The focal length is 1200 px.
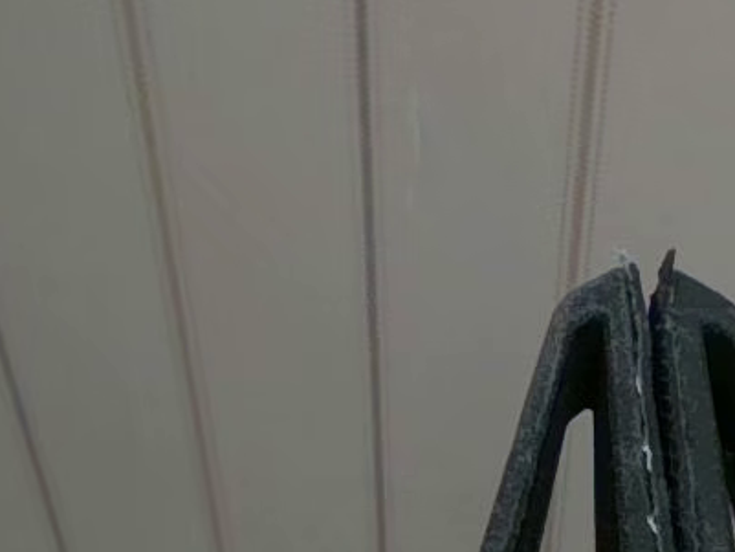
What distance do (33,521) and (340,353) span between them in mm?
266

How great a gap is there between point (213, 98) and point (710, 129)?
0.25m

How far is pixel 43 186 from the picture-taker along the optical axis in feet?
2.20

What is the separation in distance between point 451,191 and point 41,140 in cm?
21.5

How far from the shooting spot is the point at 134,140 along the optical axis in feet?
2.12

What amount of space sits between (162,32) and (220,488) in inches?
12.20

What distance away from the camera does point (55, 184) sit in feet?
2.20

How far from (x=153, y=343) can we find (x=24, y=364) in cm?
8.3

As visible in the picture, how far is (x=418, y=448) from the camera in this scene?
2.427ft

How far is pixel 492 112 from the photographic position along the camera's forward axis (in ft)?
1.98

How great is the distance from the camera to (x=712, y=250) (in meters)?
0.63

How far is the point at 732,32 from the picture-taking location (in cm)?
55.9

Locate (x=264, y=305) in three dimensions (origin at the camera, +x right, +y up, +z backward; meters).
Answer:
(-0.056, -0.017, -0.696)

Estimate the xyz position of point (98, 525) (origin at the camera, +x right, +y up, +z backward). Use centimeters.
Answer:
(-17.7, -16.8, -82.1)

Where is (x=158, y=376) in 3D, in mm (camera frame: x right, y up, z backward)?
(-122, -61, -736)

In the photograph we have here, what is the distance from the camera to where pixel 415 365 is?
0.70 m

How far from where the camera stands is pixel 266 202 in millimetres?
655

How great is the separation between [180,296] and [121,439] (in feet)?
0.41
